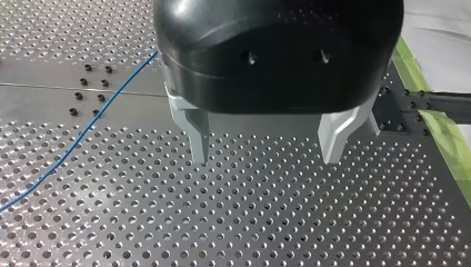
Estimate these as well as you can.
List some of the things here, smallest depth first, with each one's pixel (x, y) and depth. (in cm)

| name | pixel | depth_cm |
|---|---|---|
| green tape | [453, 148] | 52.4 |
| black metal bracket | [396, 109] | 55.7 |
| green tape | [408, 68] | 63.8 |

